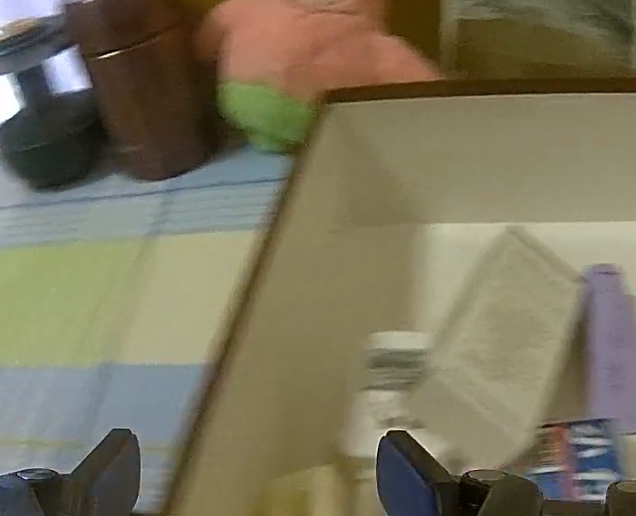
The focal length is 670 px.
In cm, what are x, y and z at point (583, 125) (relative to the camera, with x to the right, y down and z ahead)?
(18.2, -9.1, 43.3)

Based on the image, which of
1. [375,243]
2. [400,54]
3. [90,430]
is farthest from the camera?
[400,54]

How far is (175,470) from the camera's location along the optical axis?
0.233m

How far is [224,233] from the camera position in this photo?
554mm

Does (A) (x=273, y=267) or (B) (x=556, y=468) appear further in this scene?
(A) (x=273, y=267)

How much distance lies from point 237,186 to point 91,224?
13.9cm

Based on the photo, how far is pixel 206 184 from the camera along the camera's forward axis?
0.619 meters

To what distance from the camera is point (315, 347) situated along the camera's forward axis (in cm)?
38.4

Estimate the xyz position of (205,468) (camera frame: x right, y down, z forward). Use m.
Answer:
(-0.042, 0.080, 0.247)

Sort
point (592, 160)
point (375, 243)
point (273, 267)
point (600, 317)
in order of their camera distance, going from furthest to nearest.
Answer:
point (375, 243) > point (592, 160) > point (600, 317) > point (273, 267)

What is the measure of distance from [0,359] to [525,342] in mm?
377

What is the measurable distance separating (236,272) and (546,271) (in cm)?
23.4

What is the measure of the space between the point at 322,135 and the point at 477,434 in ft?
0.734

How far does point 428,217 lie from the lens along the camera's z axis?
50.8cm

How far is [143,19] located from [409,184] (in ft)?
0.917

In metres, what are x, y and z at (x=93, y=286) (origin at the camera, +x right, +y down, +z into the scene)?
(-0.181, 0.023, 0.529)

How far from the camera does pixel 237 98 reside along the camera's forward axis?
592 millimetres

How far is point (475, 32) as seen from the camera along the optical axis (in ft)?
1.923

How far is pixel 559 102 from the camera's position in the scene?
16.84 inches

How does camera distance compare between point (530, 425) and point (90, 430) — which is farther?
point (90, 430)

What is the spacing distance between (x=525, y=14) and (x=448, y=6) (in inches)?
2.98

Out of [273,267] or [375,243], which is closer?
[273,267]

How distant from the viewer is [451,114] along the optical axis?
1.476ft
